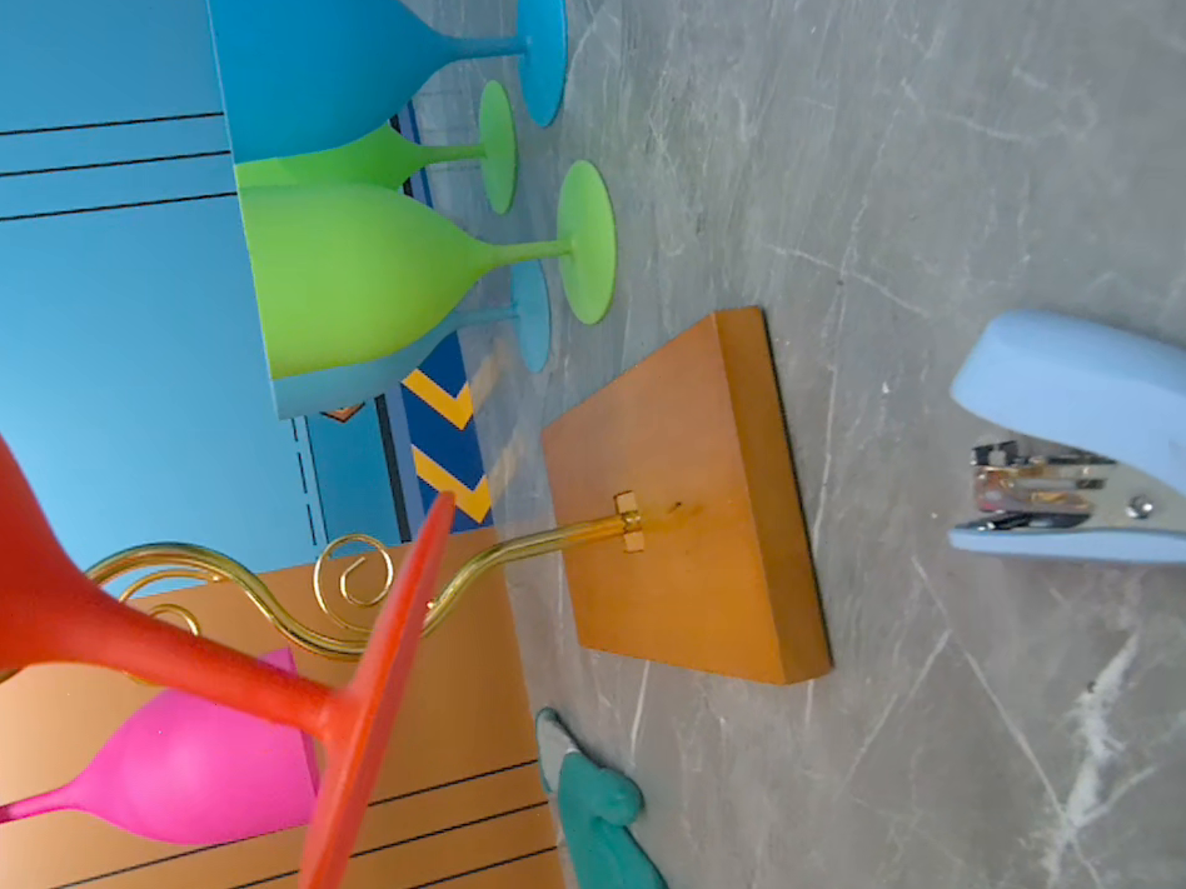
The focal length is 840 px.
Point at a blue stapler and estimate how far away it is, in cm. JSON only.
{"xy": [1154, 453], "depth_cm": 14.6}
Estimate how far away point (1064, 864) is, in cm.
20.8
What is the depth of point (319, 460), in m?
0.753
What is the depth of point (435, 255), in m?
0.387
